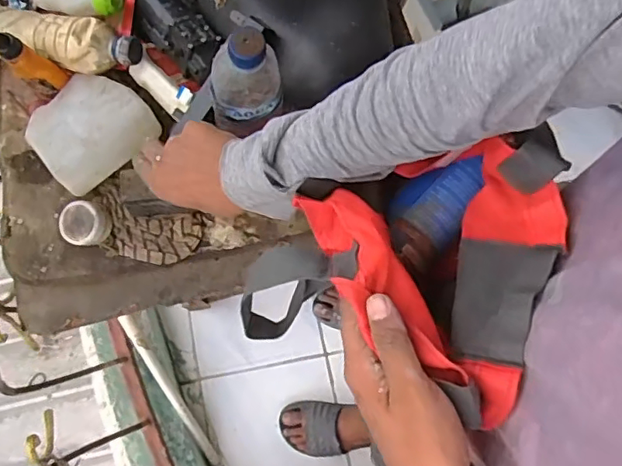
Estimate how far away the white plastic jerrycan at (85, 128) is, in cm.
62.5
